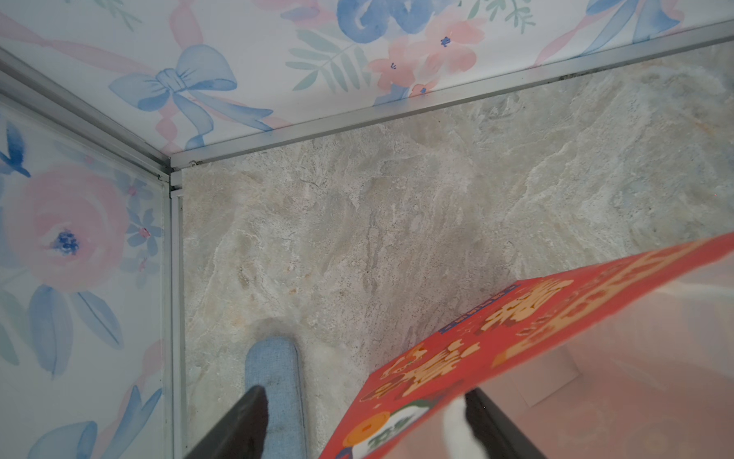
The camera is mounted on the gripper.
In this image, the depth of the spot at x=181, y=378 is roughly 0.351 m.
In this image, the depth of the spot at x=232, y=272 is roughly 0.371 m.
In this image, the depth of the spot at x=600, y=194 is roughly 0.340 m.
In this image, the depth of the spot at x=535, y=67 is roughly 0.404 m.
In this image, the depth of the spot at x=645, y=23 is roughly 0.378 m.
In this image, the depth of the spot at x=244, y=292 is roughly 0.362 m.
